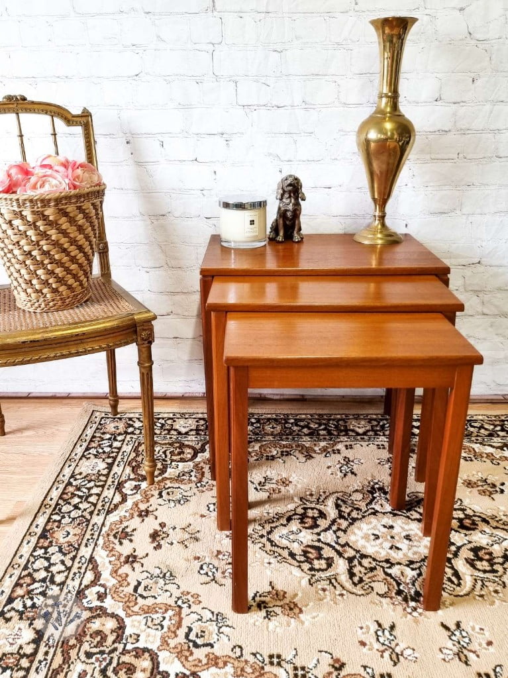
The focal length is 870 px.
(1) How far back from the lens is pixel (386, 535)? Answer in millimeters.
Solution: 1779 mm
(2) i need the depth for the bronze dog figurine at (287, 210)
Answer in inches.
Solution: 77.4 in
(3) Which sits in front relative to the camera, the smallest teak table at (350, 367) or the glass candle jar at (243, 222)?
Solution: the smallest teak table
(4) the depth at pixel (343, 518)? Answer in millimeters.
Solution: 1827 mm
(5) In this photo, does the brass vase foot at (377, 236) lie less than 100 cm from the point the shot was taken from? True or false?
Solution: false
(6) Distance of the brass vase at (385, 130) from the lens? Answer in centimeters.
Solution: 186.8 cm
